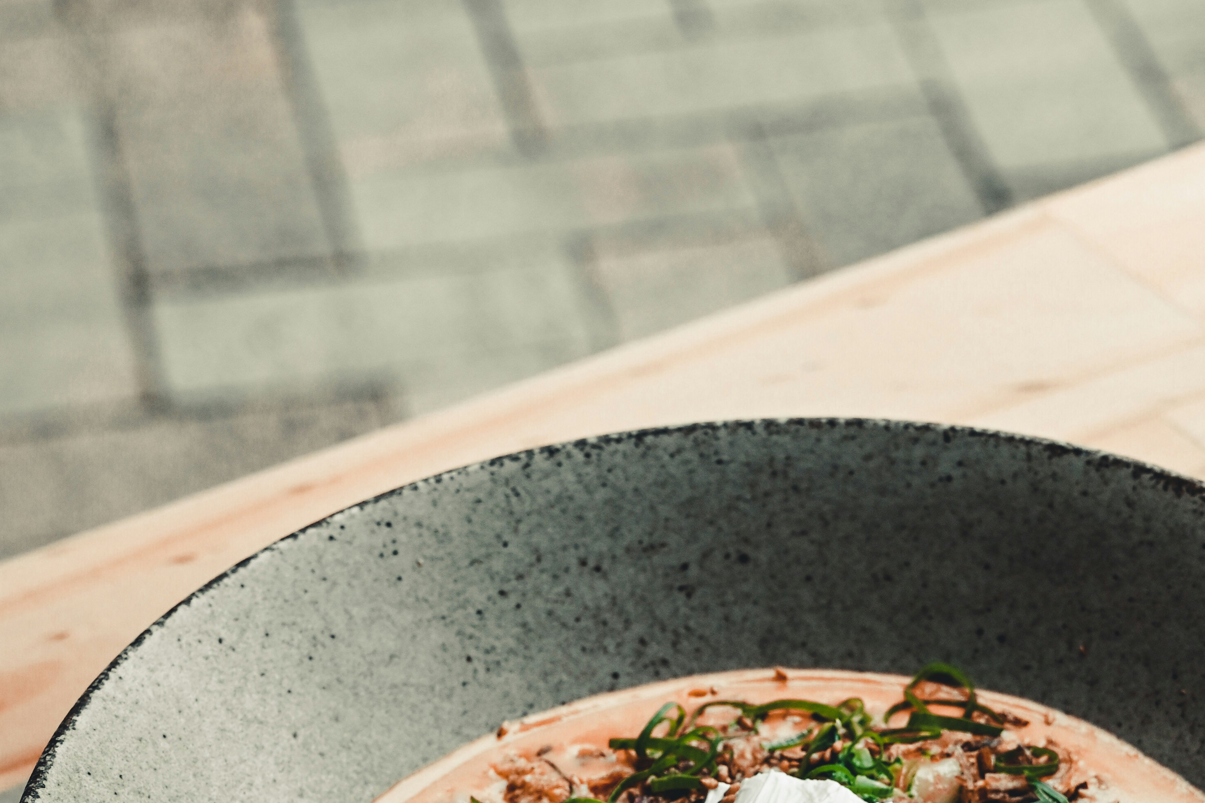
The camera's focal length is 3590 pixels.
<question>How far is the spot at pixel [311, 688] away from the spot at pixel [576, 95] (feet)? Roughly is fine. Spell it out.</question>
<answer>three feet</answer>
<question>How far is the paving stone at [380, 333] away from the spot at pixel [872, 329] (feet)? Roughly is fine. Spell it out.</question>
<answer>two feet</answer>
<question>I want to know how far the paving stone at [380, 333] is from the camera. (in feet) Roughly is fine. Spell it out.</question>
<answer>four feet</answer>
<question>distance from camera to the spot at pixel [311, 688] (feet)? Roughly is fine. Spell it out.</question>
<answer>two feet</answer>
